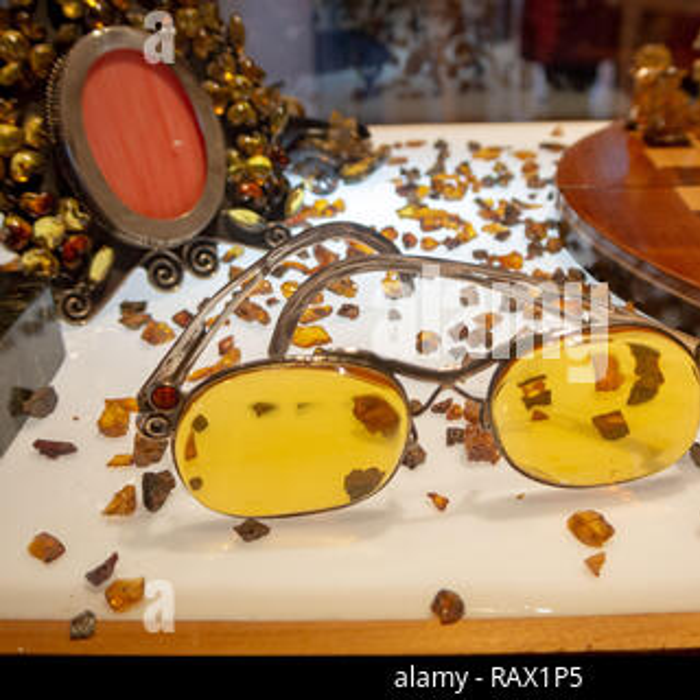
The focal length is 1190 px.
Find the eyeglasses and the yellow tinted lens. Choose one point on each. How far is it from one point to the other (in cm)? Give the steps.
Eyeglasses: pixel (370, 412), depth ~ 28.0 cm
Yellow tinted lens: pixel (292, 438), depth ~ 28.1 cm
Difference across the image ~ 2.0 cm
Depth difference = 28.1 - 28.0 = 0.1 cm
Total distance = sqrt(difference across the image**2 + depth difference**2) = sqrt(2.0**2 + 0.1**2) = 2.0 cm
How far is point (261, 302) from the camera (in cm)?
37.7
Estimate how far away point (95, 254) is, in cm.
36.9
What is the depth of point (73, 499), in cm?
30.0
